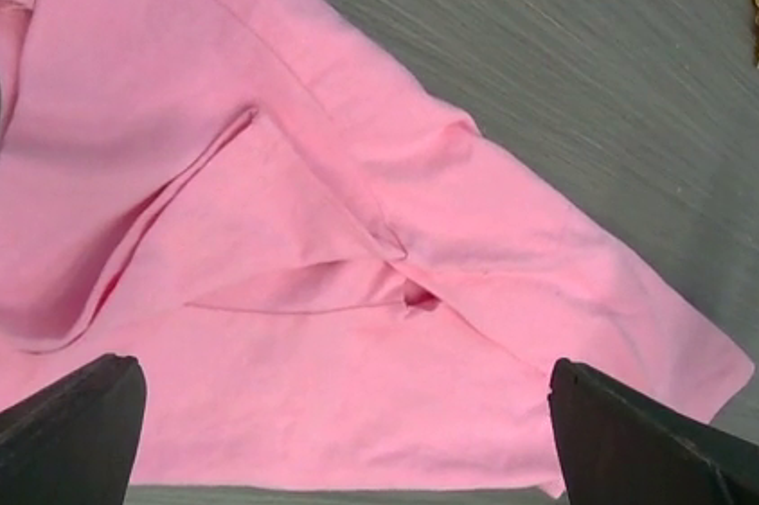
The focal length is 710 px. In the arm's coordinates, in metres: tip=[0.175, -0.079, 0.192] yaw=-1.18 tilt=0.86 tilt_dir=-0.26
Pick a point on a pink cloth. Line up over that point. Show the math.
Pink cloth: at (229, 196)
Going straight down, the gripper lands at: (103, 245)
Offset right in the picture ≈ 0.058 m
Offset up in the picture ≈ 0.016 m
Picture right, in the arm's axes = (cos(yaw), sin(yaw)) = (cos(-1.18), sin(-1.18)) = (0.381, -0.925)
Picture up, in the arm's axes = (-sin(yaw), cos(yaw)) = (0.925, 0.381)
Move = offset right × picture right + offset up × picture up = 0.058 × (0.381, -0.925) + 0.016 × (0.925, 0.381) = (0.037, -0.048) m
Target = tip + move = (0.175, -0.079) + (0.037, -0.048) = (0.212, -0.127) m
Distance to move = √(0.037² + (-0.048)²) = 0.061 m
Already lined up (within 0.02 m)? 0.061 ≥ 0.02, so no
